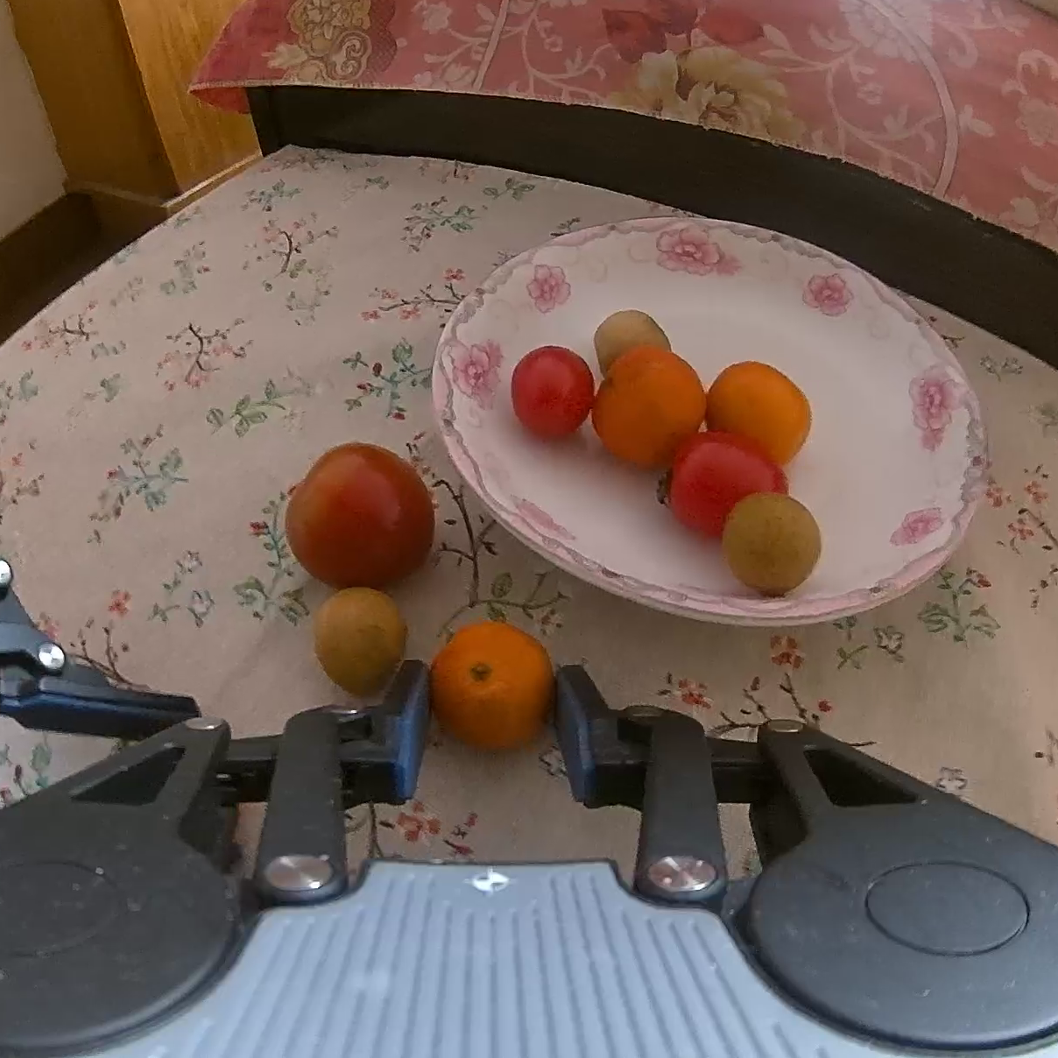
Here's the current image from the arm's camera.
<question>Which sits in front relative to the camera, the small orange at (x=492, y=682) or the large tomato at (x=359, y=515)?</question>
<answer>the small orange</answer>
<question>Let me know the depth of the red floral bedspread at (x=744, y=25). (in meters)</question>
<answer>0.217 m</answer>
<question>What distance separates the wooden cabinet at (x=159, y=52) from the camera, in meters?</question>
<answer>0.564 m</answer>
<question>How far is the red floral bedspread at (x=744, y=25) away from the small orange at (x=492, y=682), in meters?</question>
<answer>0.300 m</answer>
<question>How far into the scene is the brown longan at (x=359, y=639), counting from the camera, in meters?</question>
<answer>0.167 m</answer>
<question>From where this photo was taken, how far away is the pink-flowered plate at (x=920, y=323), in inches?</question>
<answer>7.7 in</answer>
